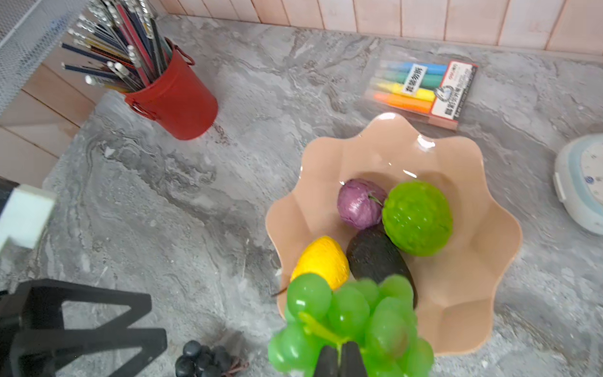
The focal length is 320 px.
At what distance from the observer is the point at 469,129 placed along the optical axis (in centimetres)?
39.5

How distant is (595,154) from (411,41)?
0.970 ft

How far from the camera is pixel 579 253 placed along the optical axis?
0.308m

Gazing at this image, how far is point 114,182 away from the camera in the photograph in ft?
1.829

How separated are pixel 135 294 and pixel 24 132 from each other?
1.726 ft

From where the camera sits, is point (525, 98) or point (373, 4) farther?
point (373, 4)

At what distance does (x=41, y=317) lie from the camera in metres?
0.260

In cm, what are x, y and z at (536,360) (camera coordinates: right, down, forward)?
(22.6, 15.4, 29.1)

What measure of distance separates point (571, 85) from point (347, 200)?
325 mm

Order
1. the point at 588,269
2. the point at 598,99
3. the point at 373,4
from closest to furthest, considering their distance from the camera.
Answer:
the point at 588,269 → the point at 598,99 → the point at 373,4

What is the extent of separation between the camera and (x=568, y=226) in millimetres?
320

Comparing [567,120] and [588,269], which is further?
[567,120]

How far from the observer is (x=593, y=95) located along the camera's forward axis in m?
0.360

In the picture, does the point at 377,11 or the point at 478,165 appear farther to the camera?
the point at 377,11

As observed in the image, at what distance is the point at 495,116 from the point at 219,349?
1.383 feet

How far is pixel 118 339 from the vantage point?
0.719 ft

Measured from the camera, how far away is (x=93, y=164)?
59.1cm

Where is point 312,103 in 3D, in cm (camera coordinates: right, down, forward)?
(1.8, -12.3, 49.2)

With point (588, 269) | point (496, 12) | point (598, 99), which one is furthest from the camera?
point (496, 12)

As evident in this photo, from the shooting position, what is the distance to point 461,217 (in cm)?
33.5

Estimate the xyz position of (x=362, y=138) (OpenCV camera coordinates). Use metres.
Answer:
(0.075, -0.057, 0.381)

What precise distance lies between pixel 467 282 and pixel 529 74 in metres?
0.285

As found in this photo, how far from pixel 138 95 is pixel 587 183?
539 mm
